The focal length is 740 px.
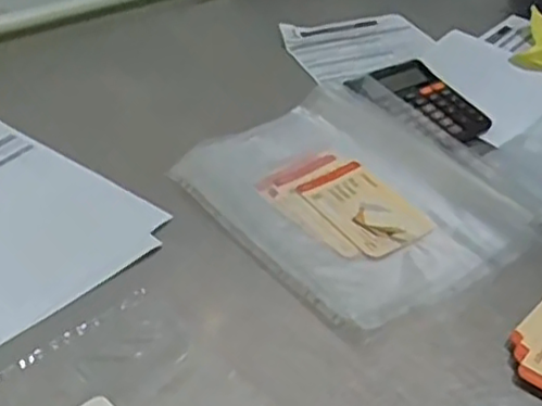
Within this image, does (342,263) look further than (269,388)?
Yes

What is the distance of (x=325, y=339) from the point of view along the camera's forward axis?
24.93 inches

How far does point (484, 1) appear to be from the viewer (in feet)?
4.030

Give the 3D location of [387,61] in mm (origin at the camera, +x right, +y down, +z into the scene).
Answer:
(165, -202, 1050)

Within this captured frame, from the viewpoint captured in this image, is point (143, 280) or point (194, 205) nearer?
point (143, 280)

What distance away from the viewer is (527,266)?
2.324ft

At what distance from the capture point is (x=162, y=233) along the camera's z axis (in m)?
0.744

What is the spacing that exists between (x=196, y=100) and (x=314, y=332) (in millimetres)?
655

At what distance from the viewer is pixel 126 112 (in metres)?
1.249

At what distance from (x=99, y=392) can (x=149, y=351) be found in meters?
0.054

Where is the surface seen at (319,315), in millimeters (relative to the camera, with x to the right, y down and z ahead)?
(43, 99, 651)

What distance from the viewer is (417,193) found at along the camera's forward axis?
31.04 inches

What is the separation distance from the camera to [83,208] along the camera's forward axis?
30.56 inches

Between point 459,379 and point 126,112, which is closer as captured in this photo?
point 459,379

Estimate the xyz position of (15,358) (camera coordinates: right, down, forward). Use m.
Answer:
(-0.213, 0.130, 0.618)

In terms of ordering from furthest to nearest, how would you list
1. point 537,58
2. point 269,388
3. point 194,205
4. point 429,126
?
point 537,58 > point 429,126 > point 194,205 > point 269,388

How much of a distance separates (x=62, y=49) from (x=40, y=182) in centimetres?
50.1

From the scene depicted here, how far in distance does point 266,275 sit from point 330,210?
0.120m

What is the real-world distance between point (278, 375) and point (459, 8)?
875mm

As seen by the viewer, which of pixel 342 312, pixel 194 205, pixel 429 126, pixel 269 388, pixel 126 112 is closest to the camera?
pixel 269 388

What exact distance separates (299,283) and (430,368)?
0.141 metres

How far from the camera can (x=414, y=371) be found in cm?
61.3

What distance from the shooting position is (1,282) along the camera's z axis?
27.23 inches
